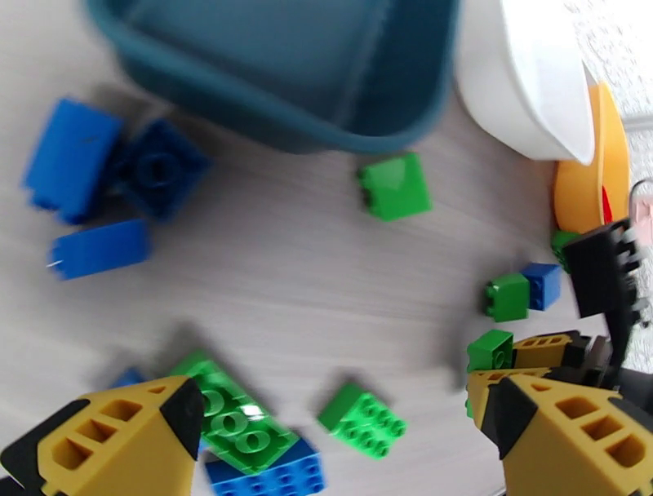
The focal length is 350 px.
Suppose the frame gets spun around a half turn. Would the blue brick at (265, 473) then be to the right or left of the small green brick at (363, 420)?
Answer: right
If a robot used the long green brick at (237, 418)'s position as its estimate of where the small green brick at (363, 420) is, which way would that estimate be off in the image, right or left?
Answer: left
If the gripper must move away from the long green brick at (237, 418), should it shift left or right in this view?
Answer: right
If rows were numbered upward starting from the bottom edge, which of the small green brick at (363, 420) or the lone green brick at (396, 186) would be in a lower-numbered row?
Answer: the small green brick
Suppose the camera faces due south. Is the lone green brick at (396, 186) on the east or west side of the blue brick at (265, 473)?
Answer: west
